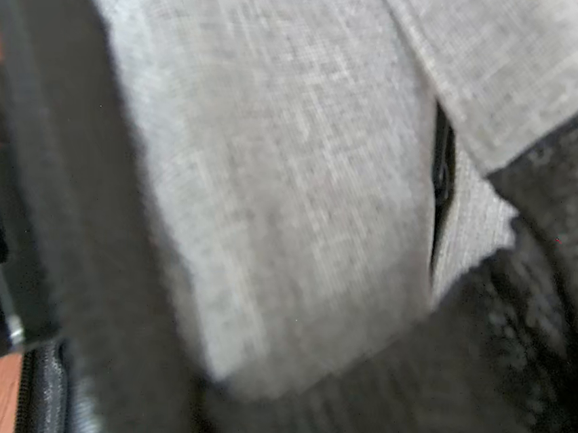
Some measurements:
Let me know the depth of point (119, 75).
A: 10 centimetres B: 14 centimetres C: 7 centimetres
C
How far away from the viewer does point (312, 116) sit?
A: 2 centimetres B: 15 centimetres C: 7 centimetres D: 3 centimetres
C
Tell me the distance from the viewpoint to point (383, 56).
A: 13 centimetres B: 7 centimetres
B
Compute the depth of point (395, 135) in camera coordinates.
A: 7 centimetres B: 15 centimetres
A
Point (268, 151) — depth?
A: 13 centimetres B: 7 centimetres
B
